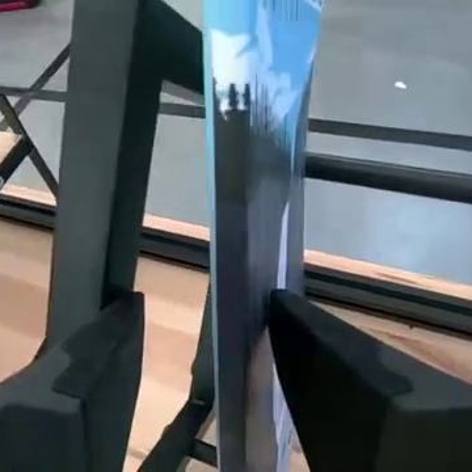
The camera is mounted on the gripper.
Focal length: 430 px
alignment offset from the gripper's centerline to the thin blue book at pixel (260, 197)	Right: 0.3 in and up: 1.3 in
